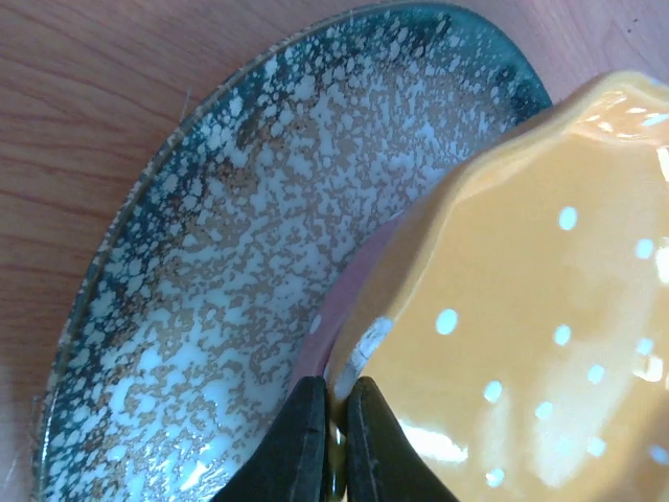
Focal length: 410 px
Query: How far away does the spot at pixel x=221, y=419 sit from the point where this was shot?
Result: Close to 12.3 cm.
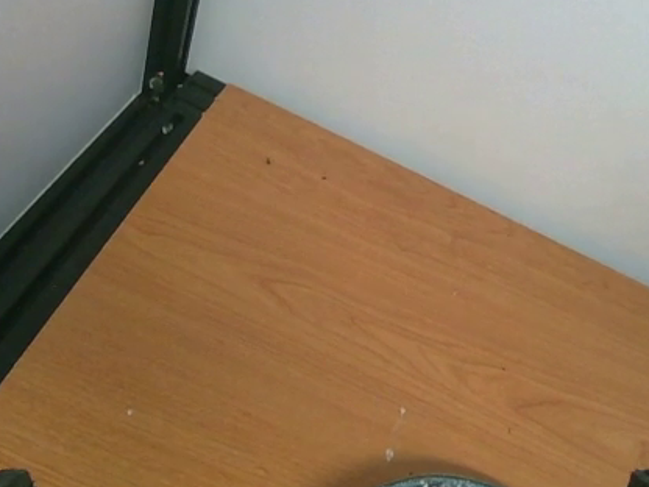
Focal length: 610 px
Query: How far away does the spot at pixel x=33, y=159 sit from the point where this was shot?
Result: Close to 43.7 cm.
